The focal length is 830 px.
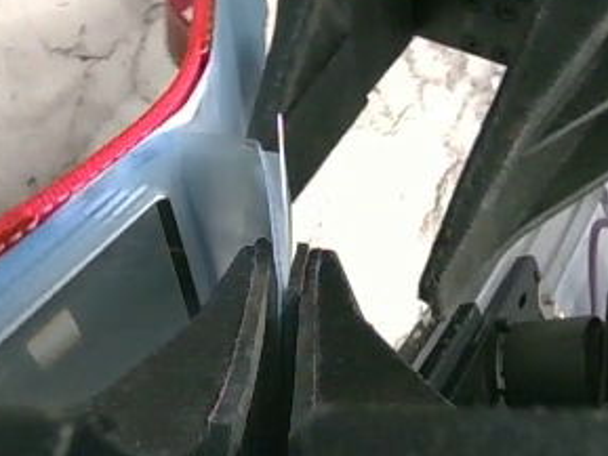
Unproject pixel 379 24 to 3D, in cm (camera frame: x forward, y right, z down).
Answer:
(21.2, 2.0, -5.3)

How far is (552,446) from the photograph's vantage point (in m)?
0.033

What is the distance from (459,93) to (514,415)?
0.522 meters

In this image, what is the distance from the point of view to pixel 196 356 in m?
0.094

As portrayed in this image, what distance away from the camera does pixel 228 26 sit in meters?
0.168

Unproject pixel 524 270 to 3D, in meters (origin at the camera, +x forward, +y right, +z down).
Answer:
(0.557, 0.150, 0.028)

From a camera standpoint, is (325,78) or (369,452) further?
(325,78)

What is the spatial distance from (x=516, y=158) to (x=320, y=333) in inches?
3.21

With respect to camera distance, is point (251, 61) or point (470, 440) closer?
point (470, 440)

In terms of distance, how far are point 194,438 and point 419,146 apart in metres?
0.421

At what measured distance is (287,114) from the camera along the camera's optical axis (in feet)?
0.617

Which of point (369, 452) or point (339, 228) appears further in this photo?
point (339, 228)

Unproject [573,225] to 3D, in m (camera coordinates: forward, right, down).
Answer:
(0.668, 0.220, -0.002)

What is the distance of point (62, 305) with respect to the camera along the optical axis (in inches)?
5.33

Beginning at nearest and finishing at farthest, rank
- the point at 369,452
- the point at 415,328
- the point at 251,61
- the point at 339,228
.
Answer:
the point at 369,452 < the point at 251,61 < the point at 339,228 < the point at 415,328

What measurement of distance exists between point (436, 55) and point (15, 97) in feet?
1.047

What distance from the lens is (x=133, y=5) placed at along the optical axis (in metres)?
0.305

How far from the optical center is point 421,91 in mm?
491

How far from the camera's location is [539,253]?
598 millimetres

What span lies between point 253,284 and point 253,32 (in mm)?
85

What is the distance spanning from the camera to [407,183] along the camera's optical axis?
0.458 m

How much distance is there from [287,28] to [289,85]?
0.013 m

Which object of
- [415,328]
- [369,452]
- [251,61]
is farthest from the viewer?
[415,328]
